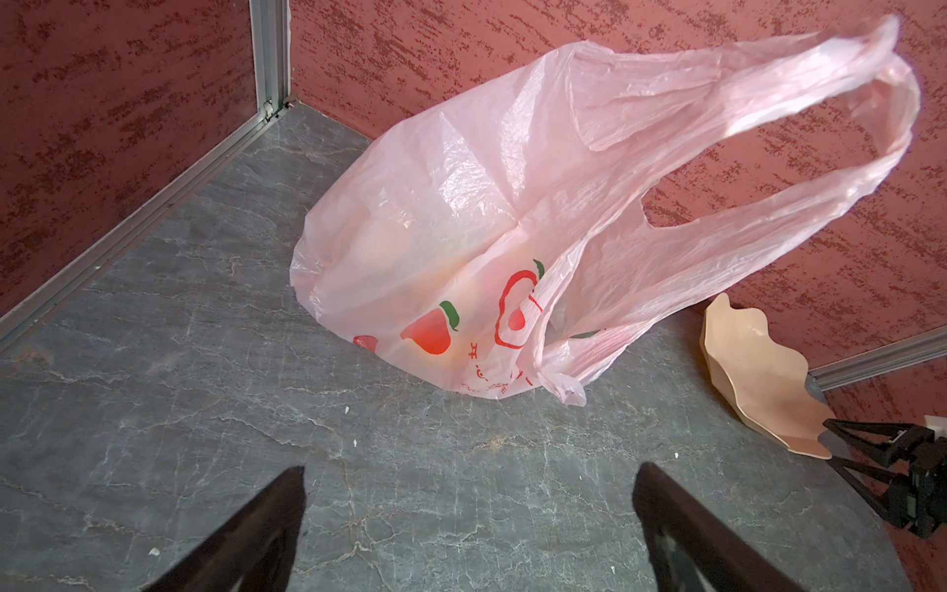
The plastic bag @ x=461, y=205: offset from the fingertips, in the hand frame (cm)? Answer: Left by 0.3 centimeters / up by 3.4 centimeters / forward by 17.8 centimeters.
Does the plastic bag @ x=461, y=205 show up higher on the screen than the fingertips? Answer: Yes.
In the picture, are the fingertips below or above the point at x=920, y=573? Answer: Above.
